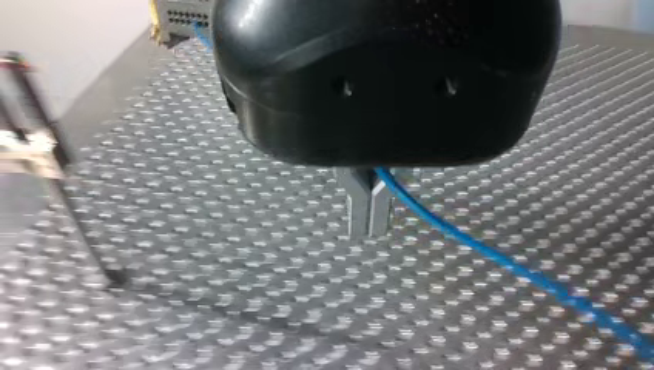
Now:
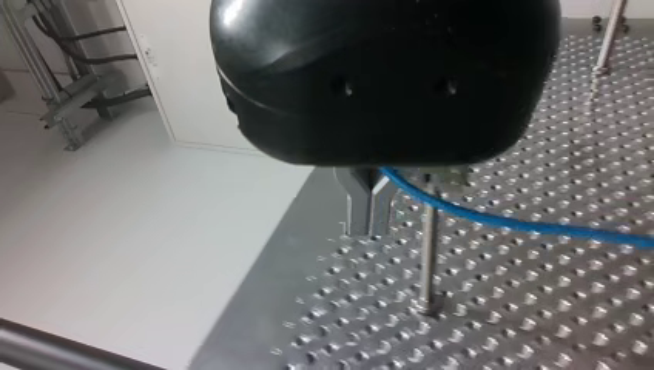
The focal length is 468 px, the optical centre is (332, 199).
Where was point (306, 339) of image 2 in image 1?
out of view
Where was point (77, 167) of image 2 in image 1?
out of view
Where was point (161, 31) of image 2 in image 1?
out of view
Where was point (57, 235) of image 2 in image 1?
out of view
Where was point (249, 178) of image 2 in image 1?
hidden
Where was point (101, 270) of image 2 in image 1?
out of view
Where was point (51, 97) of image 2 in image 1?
out of view
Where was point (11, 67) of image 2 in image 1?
out of view
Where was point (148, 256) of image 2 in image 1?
out of view
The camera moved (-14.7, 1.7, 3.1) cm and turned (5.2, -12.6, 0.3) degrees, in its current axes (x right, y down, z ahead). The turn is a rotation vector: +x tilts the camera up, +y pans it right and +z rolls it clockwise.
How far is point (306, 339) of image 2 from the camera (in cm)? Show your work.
In image 1: out of view, so can't triangulate
Depth by eye ≈ 29.9 cm
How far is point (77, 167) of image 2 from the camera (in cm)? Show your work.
In image 1: out of view, so can't triangulate
Depth by eye ≈ 174.1 cm
